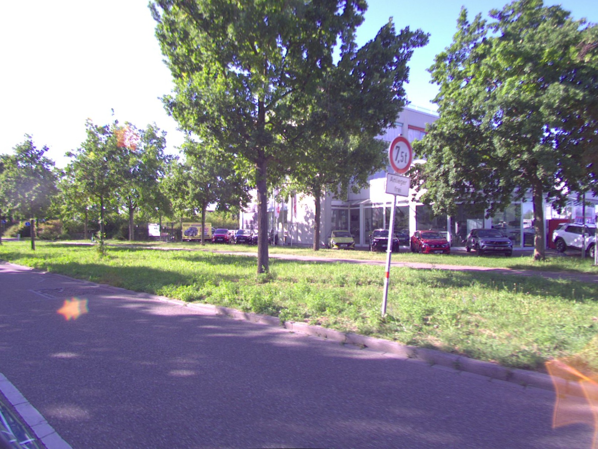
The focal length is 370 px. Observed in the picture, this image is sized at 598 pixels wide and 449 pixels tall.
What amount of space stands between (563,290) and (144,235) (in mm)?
46051

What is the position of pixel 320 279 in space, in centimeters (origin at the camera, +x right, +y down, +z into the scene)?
(66, 161, 1126)

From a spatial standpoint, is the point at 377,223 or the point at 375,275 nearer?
the point at 375,275

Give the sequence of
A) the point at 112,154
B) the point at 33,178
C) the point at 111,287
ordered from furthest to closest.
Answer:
the point at 33,178
the point at 112,154
the point at 111,287

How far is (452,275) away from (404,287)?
3.08 m

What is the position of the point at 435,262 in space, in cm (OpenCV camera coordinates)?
(589, 158, 1613)

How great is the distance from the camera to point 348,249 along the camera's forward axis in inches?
1035

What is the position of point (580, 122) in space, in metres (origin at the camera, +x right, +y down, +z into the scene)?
(11.10, -3.92, 14.90)

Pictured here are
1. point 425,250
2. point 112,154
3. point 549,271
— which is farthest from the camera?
point 425,250

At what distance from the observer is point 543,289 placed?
9.17 meters

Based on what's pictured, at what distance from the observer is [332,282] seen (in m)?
9.93

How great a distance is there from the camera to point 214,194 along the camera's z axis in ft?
92.8

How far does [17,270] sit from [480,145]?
19498 millimetres

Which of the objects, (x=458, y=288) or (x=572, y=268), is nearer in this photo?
(x=458, y=288)

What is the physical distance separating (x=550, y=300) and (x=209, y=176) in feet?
75.6

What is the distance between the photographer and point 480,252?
71.0 feet

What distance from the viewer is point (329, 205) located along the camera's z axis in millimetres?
31114

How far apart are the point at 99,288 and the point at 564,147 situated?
643 inches

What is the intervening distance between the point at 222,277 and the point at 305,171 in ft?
19.4

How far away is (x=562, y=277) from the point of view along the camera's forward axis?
34.9 feet

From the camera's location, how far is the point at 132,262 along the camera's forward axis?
17.4 meters

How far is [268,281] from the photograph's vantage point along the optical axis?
407 inches
